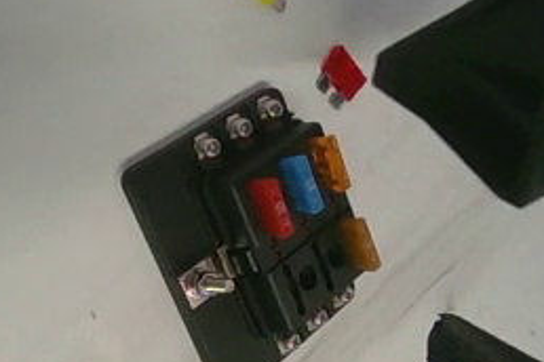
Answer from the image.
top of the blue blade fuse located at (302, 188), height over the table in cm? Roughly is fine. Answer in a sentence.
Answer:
Measured up from the table, the highest point of the blue blade fuse located at (302, 188) is at 3 centimetres.
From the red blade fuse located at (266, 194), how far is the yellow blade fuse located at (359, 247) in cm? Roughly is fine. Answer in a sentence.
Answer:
The red blade fuse located at (266, 194) and the yellow blade fuse located at (359, 247) are 5 centimetres apart.
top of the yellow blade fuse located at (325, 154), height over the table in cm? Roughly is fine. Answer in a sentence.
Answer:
The top of the yellow blade fuse located at (325, 154) is 3 centimetres above the table.
